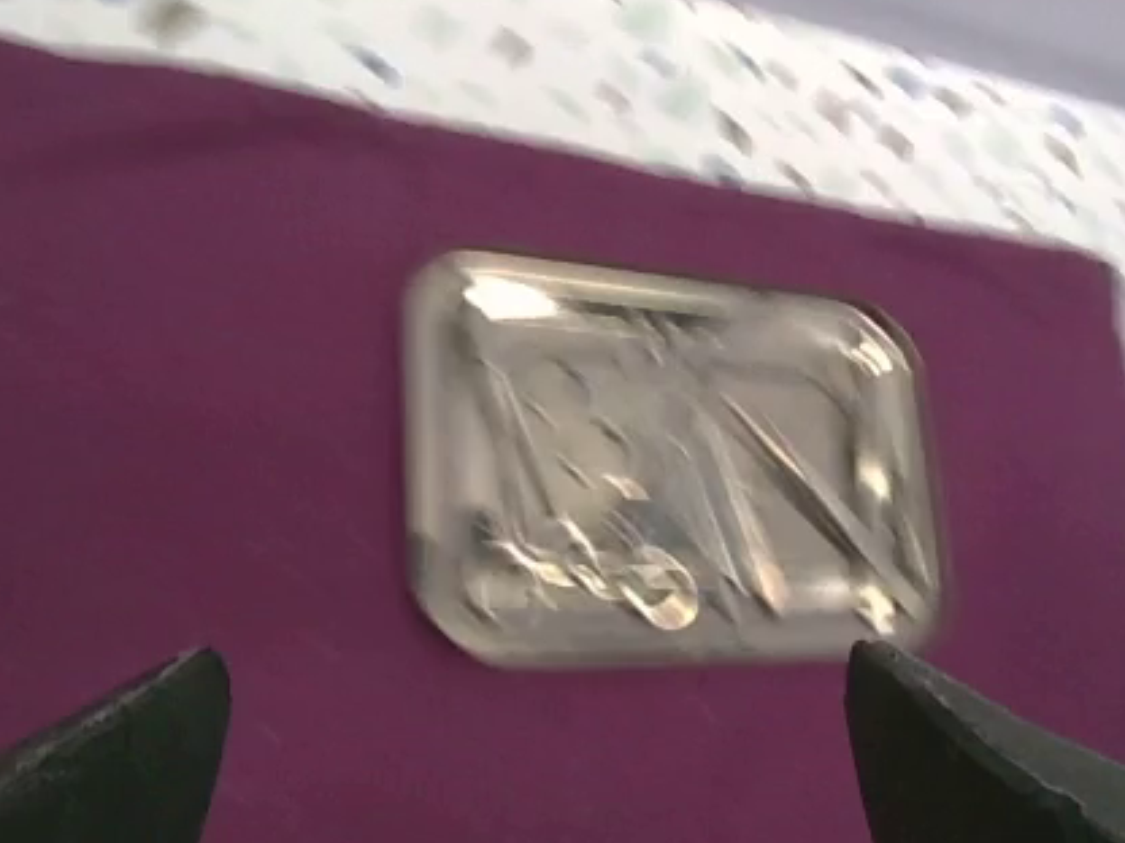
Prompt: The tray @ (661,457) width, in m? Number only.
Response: 0.170

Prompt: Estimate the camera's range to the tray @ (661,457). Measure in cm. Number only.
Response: 44.3

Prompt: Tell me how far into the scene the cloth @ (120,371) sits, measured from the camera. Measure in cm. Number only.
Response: 36.3

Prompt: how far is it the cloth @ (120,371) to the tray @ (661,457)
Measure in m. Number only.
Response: 0.210

